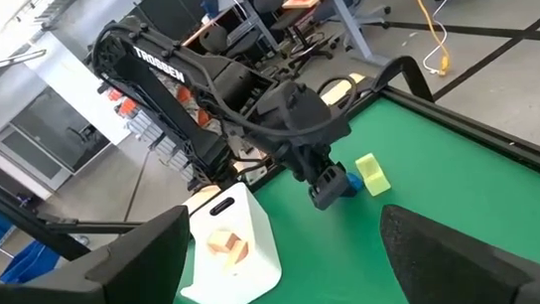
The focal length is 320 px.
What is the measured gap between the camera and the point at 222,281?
1.436 ft

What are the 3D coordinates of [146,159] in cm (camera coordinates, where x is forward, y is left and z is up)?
(456.1, 180.1, -11.0)

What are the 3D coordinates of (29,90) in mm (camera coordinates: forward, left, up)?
(4519, 3547, 900)

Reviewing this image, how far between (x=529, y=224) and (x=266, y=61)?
387.2 cm

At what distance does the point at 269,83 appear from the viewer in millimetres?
432

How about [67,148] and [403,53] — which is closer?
[403,53]

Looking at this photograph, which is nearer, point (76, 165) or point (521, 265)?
point (521, 265)

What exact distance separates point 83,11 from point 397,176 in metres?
5.32

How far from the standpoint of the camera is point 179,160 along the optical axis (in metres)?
2.77

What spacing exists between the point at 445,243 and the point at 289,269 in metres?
0.43

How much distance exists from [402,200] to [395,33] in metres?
2.79

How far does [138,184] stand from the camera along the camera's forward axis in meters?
3.95

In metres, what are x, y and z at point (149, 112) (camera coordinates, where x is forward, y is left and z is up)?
(0.602, 0.231, 0.075)

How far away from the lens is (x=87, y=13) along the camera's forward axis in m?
4.50

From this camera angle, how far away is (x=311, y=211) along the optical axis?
545 millimetres

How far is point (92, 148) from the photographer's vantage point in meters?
5.00

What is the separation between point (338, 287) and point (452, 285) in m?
0.37

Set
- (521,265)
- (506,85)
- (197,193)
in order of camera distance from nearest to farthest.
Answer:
(521,265) → (197,193) → (506,85)

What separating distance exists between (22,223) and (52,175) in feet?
16.90

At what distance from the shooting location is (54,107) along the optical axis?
184.73 inches

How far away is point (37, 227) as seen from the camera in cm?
61.5

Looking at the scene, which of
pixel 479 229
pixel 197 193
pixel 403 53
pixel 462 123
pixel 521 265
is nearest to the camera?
pixel 521 265
